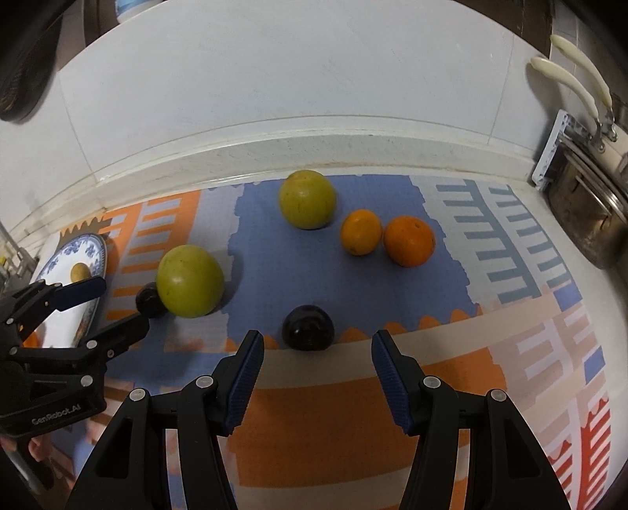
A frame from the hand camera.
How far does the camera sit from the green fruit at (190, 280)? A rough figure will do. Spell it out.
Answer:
Thirteen centimetres.
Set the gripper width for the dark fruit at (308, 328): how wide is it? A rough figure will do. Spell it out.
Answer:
Three centimetres.
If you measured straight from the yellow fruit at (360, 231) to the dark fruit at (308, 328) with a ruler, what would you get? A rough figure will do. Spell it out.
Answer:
Eight centimetres.
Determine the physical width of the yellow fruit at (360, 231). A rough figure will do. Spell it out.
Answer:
Three centimetres.
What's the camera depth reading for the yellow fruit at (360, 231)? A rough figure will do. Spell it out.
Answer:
Seventeen centimetres.
